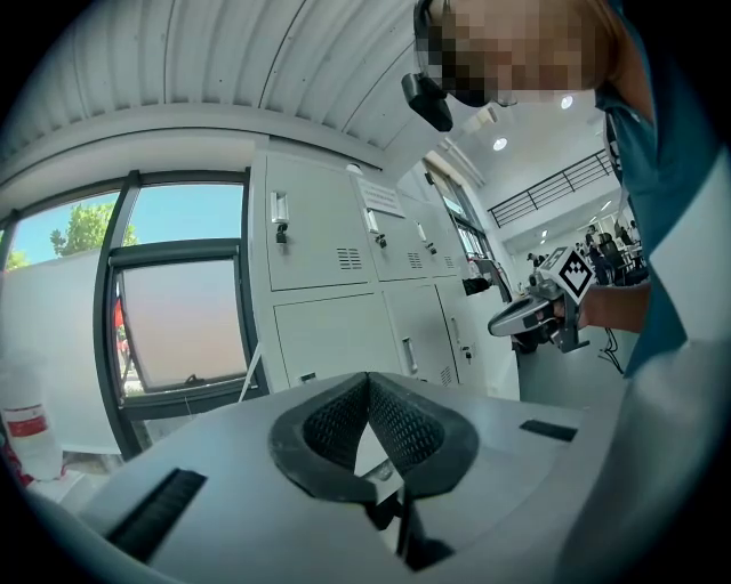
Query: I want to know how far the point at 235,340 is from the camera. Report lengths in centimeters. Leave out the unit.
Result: 86
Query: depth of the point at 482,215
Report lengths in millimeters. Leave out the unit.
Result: 4697
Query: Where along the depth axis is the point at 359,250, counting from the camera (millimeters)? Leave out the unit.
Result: 504
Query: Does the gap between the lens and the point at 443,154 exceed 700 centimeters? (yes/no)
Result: No
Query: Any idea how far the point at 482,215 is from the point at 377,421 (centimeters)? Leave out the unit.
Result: 646
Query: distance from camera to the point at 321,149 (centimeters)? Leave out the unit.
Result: 124
